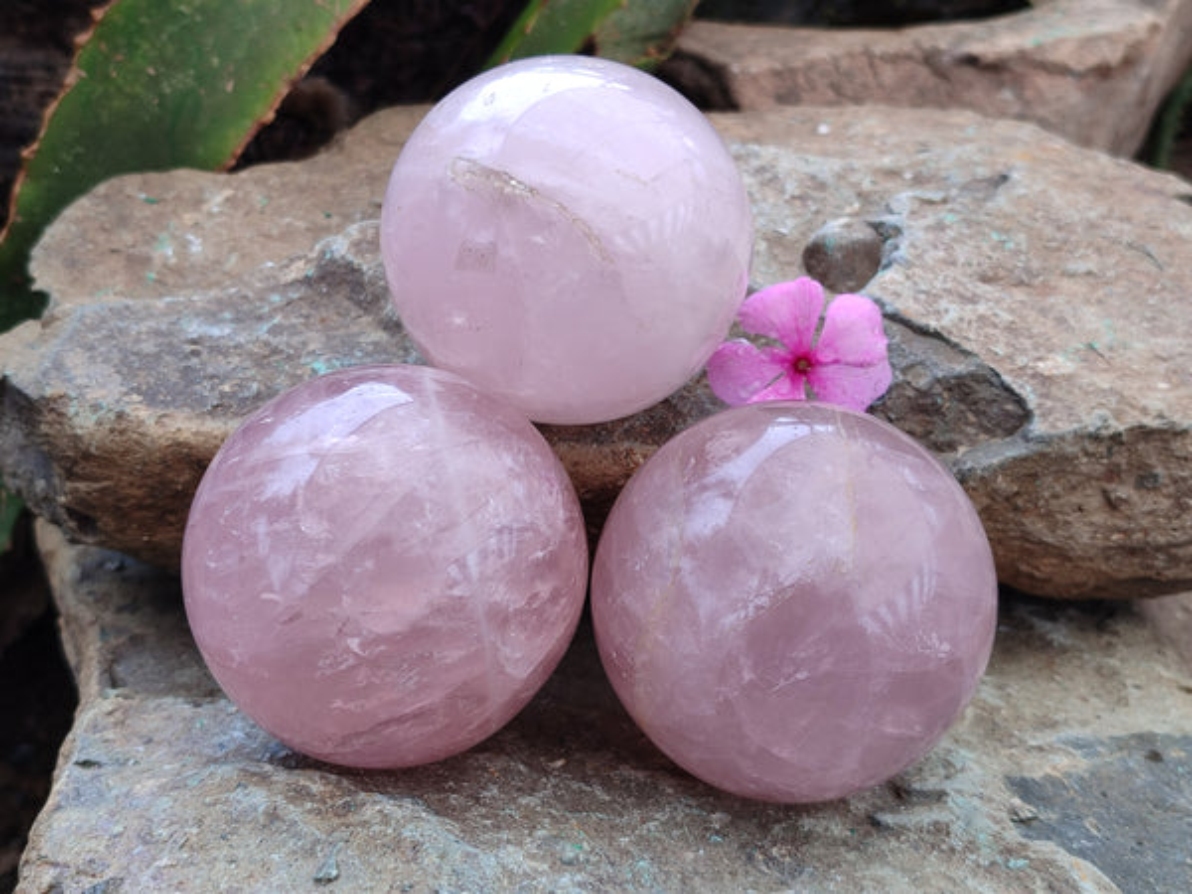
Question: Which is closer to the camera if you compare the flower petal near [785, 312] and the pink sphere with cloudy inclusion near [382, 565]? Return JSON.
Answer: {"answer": "pink sphere with cloudy inclusion"}

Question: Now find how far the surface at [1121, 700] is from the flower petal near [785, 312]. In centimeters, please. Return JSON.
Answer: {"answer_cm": 10.9}

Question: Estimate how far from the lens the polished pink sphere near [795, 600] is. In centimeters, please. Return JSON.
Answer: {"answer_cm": 31.8}

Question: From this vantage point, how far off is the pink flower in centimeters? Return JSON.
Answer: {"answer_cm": 36.5}

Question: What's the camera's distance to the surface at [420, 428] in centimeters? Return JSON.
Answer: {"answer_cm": 32.6}

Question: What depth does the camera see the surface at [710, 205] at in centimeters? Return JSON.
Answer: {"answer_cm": 34.2}

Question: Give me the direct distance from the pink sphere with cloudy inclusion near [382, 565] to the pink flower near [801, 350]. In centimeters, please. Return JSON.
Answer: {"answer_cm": 9.8}

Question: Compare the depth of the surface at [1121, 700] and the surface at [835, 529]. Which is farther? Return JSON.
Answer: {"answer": "surface at [1121, 700]"}

